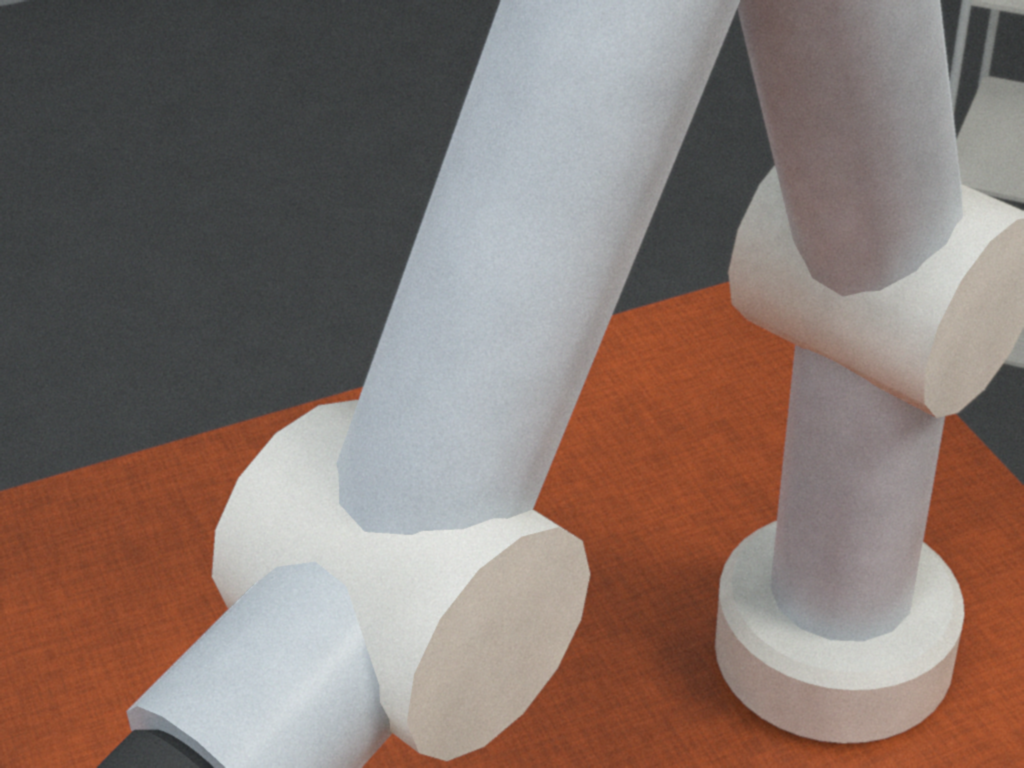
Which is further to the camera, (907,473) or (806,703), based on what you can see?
(806,703)

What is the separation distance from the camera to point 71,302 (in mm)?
2365

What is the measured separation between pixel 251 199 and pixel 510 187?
7.123 ft

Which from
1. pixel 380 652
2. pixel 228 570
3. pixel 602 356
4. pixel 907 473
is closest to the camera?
pixel 380 652

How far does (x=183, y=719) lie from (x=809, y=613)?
269 mm

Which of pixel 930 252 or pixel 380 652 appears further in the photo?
pixel 930 252

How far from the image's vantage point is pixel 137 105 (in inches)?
107.05

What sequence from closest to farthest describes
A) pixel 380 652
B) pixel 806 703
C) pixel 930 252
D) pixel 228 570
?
pixel 380 652, pixel 228 570, pixel 930 252, pixel 806 703

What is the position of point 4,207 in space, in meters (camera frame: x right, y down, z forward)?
(-0.683, -0.237, 2.528)

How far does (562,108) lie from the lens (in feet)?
1.282

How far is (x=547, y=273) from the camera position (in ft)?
1.330

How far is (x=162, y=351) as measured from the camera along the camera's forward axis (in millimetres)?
2288

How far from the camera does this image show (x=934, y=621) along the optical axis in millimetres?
630

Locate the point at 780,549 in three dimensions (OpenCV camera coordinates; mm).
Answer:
(89, 55, 623)

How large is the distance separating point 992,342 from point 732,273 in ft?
0.256

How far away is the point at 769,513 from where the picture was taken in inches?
28.35

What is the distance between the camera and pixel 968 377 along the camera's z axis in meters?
0.546

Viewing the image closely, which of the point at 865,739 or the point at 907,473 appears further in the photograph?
the point at 865,739

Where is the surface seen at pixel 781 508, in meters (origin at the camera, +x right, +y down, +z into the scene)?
(0.088, 0.041, 0.615)

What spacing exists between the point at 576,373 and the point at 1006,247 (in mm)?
161

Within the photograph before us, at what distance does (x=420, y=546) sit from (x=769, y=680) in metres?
0.232

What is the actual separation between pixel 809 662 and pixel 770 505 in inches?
4.55

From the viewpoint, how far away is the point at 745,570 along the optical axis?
64.9 centimetres
